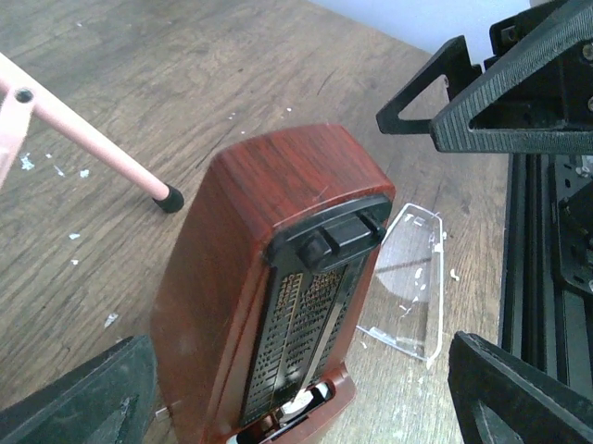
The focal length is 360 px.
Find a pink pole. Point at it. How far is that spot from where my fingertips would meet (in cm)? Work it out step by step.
Where the fingertips would meet: pixel (302, 357), depth ≈ 9.5 cm
Pink pole: pixel (50, 110), depth ≈ 16.6 cm
Ahead = object depth - fingertip depth = 16.6 - 9.5 = 7.1 cm
Right of the fingertips ≈ -11.6 cm
Down from the fingertips ≈ -8.8 cm
Straight-line distance = √(ahead² + right² + down²) = √(7.1² + (-11.6)² + (-8.8)²) = 16.2 cm
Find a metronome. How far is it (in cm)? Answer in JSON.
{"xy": [258, 304], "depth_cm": 8.7}
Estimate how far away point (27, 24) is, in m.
0.404
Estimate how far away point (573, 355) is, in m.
0.301
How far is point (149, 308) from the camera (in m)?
0.251
